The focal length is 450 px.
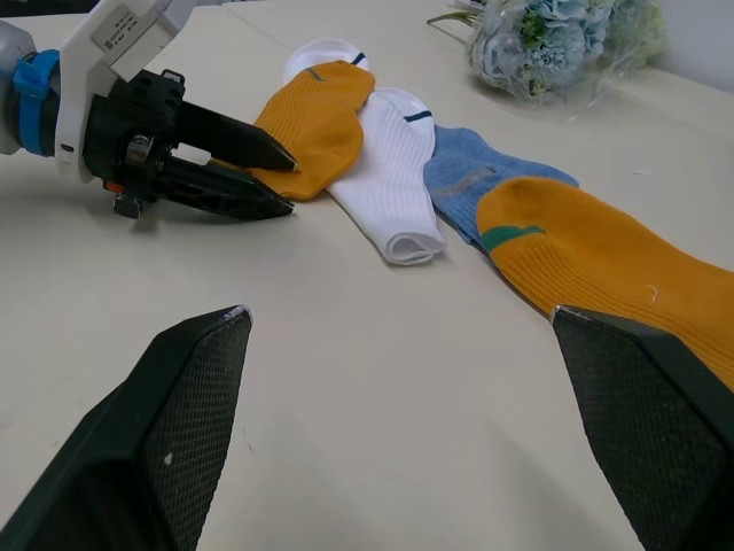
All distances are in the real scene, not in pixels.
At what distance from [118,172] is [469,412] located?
195mm

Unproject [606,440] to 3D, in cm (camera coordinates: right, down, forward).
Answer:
(4.4, 3.0, 8.1)

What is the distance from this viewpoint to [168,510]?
0.062 m

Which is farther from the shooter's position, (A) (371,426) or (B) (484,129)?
(B) (484,129)

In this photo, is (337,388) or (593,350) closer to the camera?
(593,350)

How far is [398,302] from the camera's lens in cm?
21.4

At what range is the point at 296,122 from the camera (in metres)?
0.302

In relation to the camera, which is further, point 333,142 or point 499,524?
point 333,142

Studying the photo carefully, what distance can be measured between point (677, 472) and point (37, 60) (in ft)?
0.901

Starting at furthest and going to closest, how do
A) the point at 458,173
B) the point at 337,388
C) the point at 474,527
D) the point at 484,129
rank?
the point at 484,129, the point at 458,173, the point at 337,388, the point at 474,527

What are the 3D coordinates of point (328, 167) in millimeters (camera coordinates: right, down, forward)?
(-23, -65, 273)

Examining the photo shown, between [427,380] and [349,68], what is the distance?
275 millimetres

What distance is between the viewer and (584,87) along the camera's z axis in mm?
425

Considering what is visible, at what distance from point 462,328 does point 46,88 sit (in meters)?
0.219

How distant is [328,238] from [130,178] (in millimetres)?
102

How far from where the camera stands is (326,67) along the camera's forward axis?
1.169 feet

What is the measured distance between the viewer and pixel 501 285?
228 millimetres

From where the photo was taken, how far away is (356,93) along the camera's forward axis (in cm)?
33.2

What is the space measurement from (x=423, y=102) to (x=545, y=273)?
0.239 meters

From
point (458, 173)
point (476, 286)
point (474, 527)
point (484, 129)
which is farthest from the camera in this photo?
point (484, 129)

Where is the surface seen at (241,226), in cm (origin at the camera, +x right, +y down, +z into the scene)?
(-6.8, -2.6, 24.5)

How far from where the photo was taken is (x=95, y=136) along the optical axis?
206 millimetres

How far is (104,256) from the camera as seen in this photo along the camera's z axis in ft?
0.710
